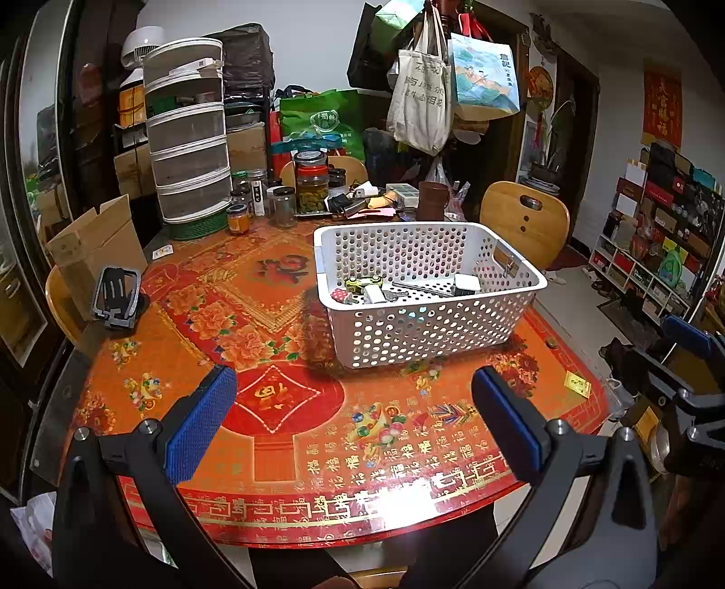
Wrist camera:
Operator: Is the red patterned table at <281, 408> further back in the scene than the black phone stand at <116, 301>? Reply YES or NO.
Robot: NO.
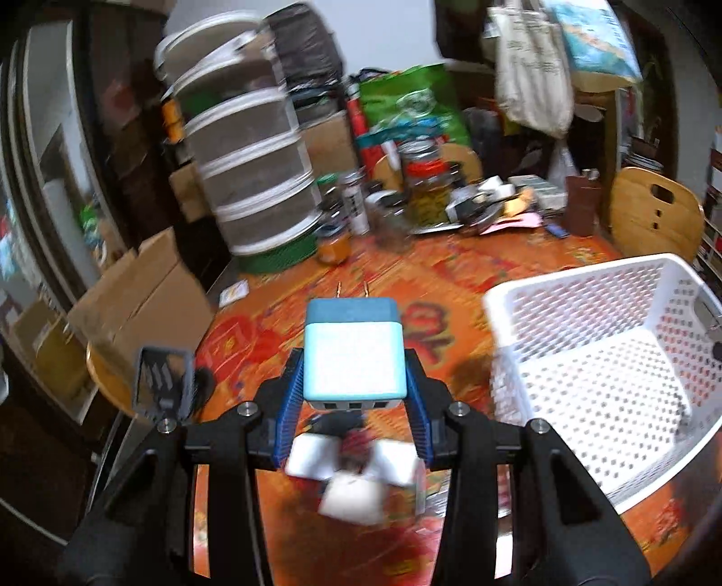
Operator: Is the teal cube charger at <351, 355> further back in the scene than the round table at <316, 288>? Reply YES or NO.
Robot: NO.
